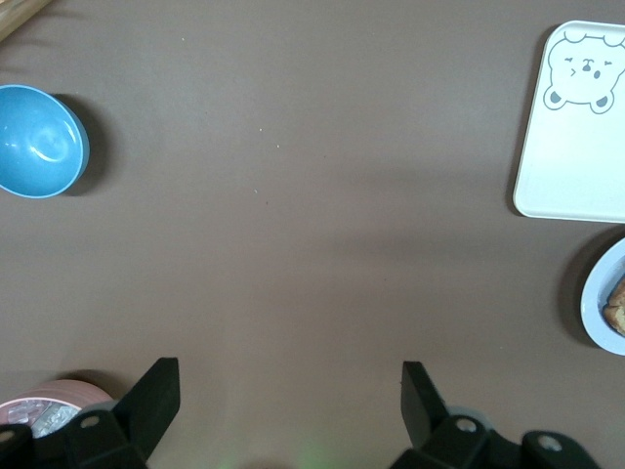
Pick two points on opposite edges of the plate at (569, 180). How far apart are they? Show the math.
True span ≈ 27.4 cm
Opposite edges: (569, 22), (569, 219)
Span in pixels = 219 - 22 = 197 px
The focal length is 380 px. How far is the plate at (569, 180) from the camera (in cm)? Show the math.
Depth = focal length * true span / span in pixels = 380 * 27.4 / 197 = 52.9 cm
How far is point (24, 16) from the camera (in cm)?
46.4
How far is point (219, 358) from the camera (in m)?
0.609
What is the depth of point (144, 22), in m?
0.480
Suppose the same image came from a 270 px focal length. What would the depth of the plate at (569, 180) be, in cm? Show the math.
Depth = focal length * true span / span in pixels = 270 * 27.4 / 197 = 37.6 cm
